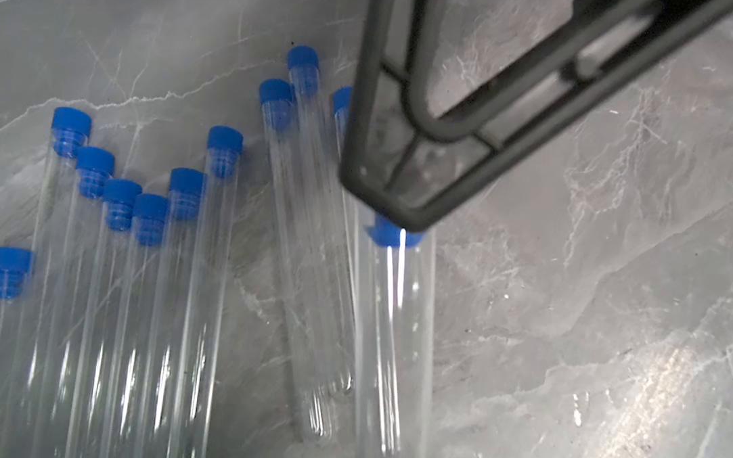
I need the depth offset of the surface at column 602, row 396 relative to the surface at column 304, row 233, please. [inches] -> approx. -1.4 inches
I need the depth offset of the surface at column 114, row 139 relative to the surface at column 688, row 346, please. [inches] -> approx. 2.4 inches
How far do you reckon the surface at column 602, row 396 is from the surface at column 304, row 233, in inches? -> approx. 5.8 inches
